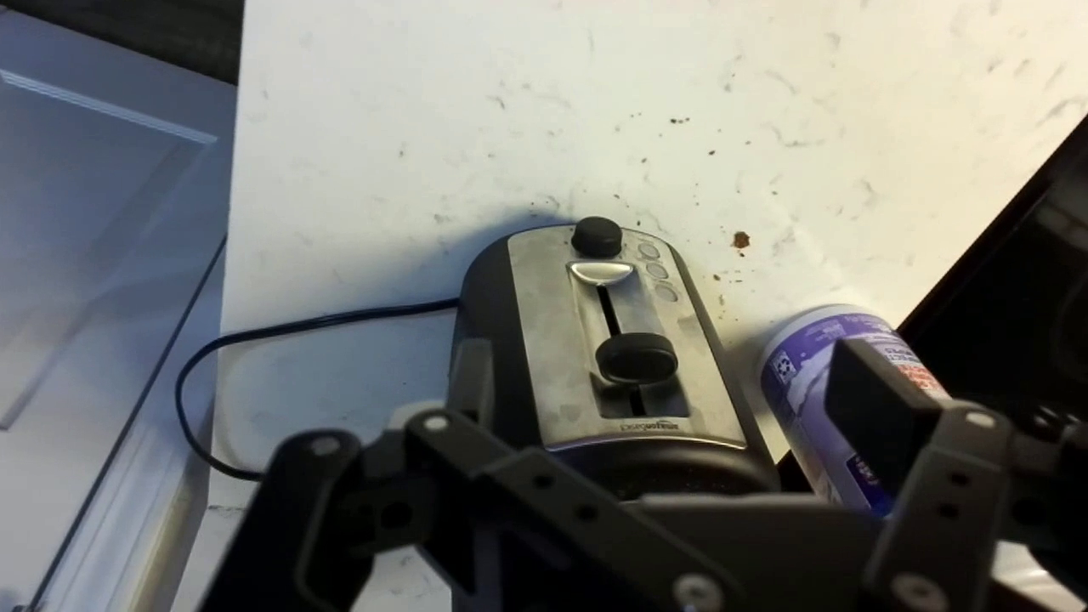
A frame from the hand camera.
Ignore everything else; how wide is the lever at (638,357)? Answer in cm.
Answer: 2.3
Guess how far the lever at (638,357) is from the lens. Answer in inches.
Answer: 10.7
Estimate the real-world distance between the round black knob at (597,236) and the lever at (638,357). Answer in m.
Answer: 0.099
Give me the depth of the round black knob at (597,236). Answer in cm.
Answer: 34.7
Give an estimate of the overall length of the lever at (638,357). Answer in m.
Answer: 0.036
